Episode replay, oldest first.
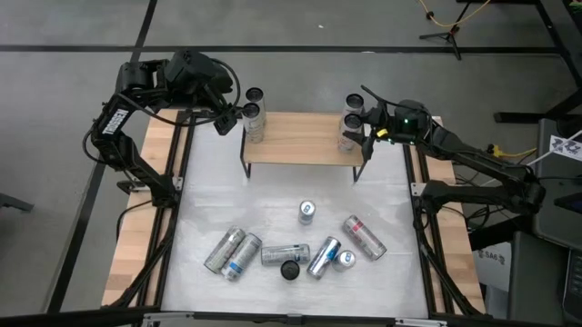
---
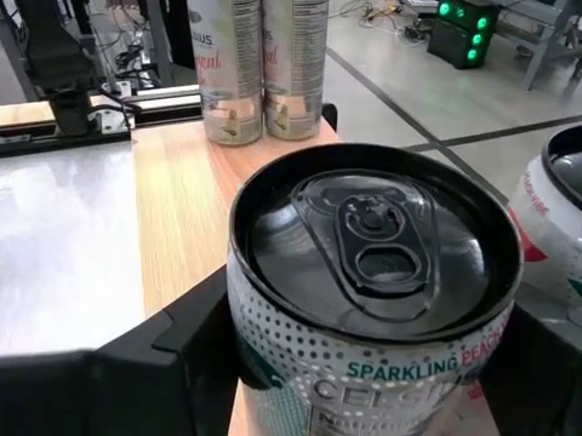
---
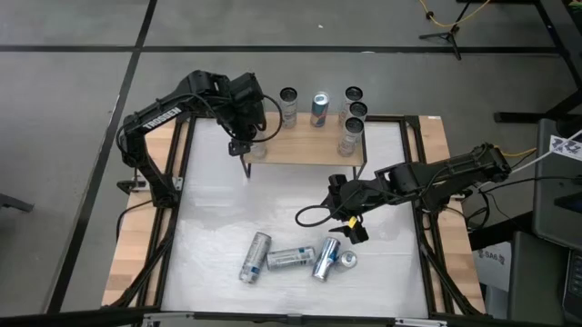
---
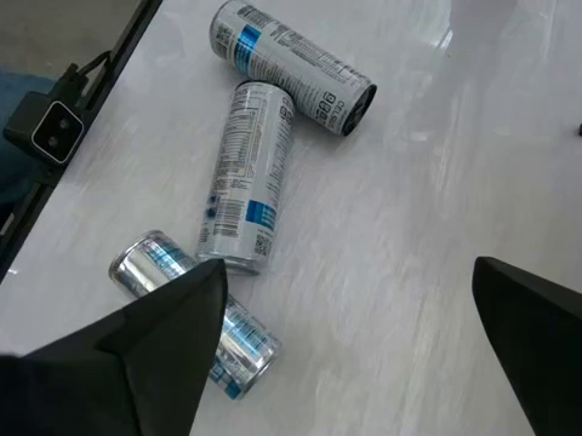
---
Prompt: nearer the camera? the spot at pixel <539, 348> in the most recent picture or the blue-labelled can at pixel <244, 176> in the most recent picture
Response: Pretty sure it's the spot at pixel <539, 348> in the most recent picture.

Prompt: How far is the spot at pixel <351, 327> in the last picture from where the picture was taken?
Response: Roughly 32.6 cm from the viewpoint.

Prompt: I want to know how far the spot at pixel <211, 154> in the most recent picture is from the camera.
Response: Close to 37.5 cm.

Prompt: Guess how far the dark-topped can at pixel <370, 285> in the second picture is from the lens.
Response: Its depth is about 6.8 cm.

